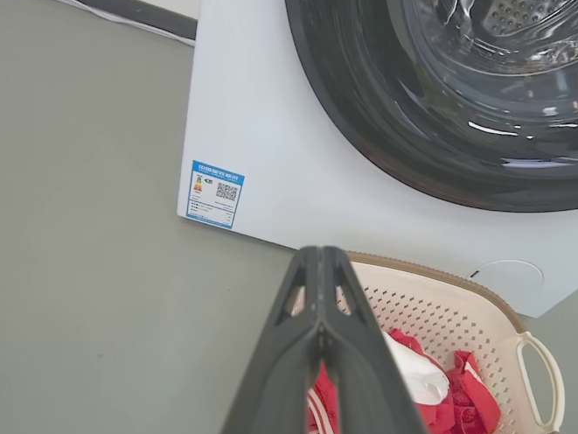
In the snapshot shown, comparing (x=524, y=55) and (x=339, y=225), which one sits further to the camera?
(x=339, y=225)

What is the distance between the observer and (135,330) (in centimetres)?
53.3

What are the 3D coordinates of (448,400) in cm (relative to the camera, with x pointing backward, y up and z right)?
(-46.4, -20.2, 17.5)

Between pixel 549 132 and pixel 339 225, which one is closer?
pixel 549 132

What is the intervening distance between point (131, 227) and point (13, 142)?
24.3 cm

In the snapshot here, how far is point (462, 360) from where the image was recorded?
54.2cm

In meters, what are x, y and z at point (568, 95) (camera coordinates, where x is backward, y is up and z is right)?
(-0.405, 0.124, 0.287)

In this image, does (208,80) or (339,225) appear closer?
(208,80)

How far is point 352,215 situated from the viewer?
567 mm

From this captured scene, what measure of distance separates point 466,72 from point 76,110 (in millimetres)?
640

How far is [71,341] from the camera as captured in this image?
50.9 cm

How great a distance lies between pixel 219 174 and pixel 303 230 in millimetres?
143

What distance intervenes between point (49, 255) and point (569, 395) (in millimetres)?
762

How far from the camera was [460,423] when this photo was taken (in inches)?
18.38

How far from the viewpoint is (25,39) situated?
0.843 metres

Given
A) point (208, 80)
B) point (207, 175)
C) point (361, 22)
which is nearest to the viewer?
point (361, 22)

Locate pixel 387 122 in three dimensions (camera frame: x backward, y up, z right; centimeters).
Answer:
(-43.2, 9.9, 10.2)

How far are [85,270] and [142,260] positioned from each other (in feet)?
0.229

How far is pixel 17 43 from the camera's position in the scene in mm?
829

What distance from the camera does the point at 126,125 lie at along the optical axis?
751 mm

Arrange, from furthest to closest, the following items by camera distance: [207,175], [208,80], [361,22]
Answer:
[207,175] > [208,80] > [361,22]

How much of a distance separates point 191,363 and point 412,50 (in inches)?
16.77

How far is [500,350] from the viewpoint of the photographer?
0.526 metres
